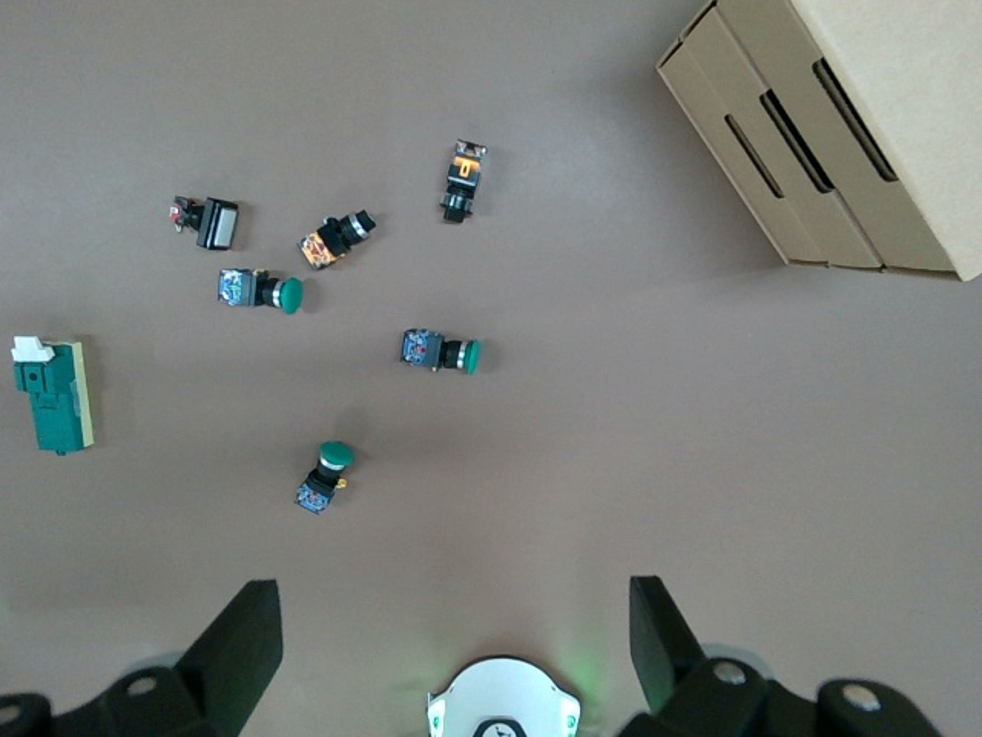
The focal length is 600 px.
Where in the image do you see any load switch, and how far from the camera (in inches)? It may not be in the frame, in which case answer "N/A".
(x=54, y=396), 24.8 inches
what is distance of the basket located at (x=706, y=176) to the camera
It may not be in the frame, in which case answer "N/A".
N/A
